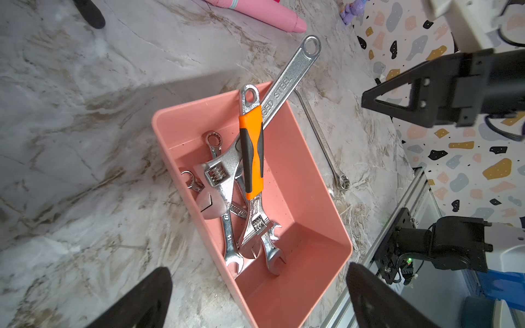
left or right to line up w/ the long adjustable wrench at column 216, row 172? Left
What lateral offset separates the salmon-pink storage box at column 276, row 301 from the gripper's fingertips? 0.020 m to the right
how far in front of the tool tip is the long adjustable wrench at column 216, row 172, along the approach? About 0.131 m
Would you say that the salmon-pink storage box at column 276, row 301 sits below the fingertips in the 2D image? Yes
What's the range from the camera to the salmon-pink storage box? About 0.224 m
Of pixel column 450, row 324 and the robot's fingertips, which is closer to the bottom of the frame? Pixel column 450, row 324
